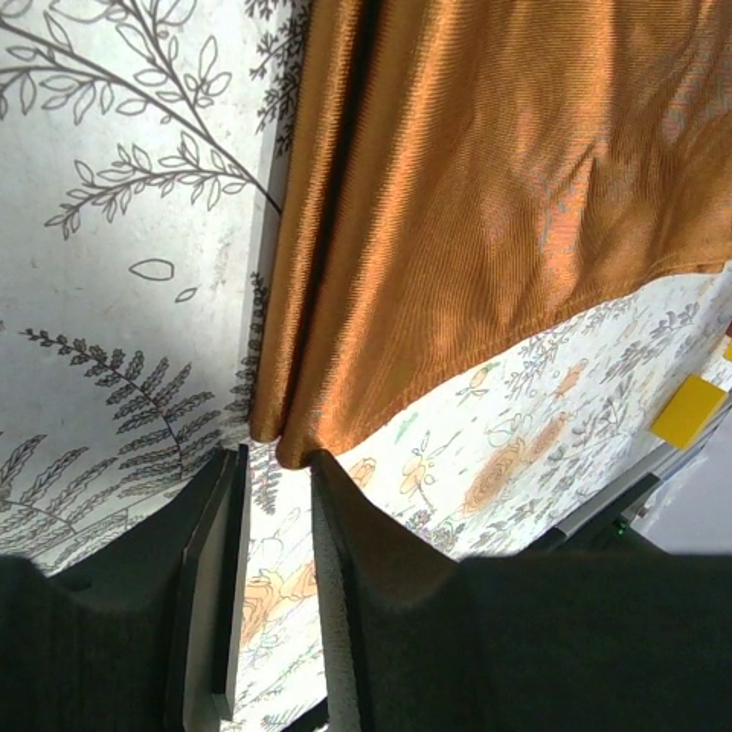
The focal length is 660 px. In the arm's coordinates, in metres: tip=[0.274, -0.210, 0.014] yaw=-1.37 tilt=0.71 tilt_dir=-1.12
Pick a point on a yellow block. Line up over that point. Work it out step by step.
Yellow block: pixel (699, 397)
Going straight down, the gripper lands at: (265, 449)
Error right in the image ≈ 0.383 m
Error up in the image ≈ -0.200 m (as if seen from straight overhead; perspective puts the point's pixel above the landing spot)
Image right, in the arm's axes = (cos(yaw), sin(yaw)) = (cos(-1.37), sin(-1.37)) = (0.199, -0.980)
Image up, in the arm's axes = (-sin(yaw), cos(yaw)) = (0.980, 0.199)
Move = error right · image right + error up · image up = 0.383 · (0.199, -0.980) + (-0.200) · (0.980, 0.199) = (-0.120, -0.415) m
Target = tip + move = (0.274, -0.210) + (-0.120, -0.415) = (0.154, -0.625) m
Length of the move = √((-0.120)² + (-0.415)²) = 0.432 m
Lined up already (within 0.02 m)? 0.432 ≥ 0.02, so no
